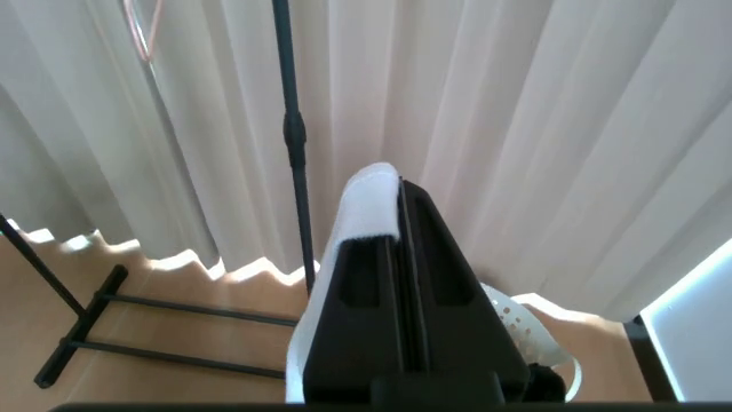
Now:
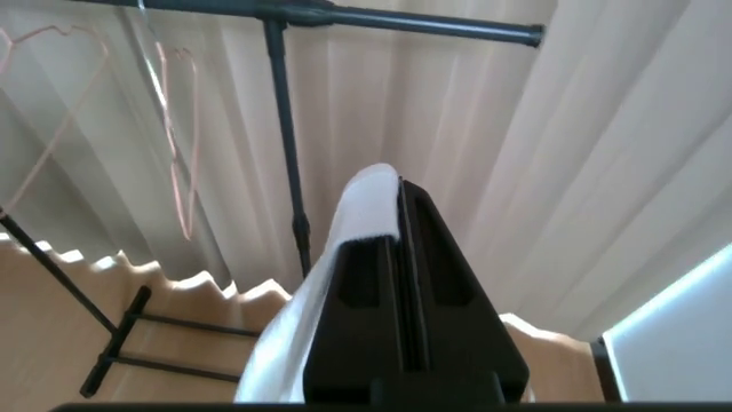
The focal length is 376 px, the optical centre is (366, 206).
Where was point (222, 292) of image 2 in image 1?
[208, 271]
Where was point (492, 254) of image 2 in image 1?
[517, 207]
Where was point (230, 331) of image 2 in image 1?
[216, 313]
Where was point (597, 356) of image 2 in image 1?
[633, 337]
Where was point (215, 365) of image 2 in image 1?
[198, 350]
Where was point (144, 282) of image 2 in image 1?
[120, 261]
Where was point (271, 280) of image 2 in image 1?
[263, 259]
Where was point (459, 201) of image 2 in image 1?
[481, 135]
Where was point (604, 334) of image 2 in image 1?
[641, 313]
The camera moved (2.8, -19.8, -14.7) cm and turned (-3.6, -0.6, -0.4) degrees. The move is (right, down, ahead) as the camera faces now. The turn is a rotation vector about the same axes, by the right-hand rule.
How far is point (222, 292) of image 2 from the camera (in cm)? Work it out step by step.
In image 1: (208, 271)
Lens distortion: small
Without the rotation = (208, 271) rotated by (3.6, 0.6, 0.4) degrees = (214, 246)
Disparity in y = 246 - 292 = -46 px
Pixels from centre = 246 - 206 = 40 px
Depth = (focal length * move down - pixels from centre * move ahead) / disparity = (376 * (-19.8) - 40 * (-14.7)) / (-46) = (-7444.8 - (-588)) / (-46) = -6856.8 / (-46) = 149.1 cm
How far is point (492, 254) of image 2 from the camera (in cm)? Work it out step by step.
In image 1: (517, 207)
Lens distortion: small
Without the rotation = (517, 207) rotated by (3.6, 0.6, 0.4) degrees = (522, 184)
Disparity in y = 184 - 254 = -70 px
Pixels from centre = 184 - 206 = -22 px
Depth = (focal length * move down - pixels from centre * move ahead) / disparity = (376 * (-19.8) - (-22) * (-14.7)) / (-70) = (-7444.8 - 323.4) / (-70) = -7768.2 / (-70) = 111.0 cm
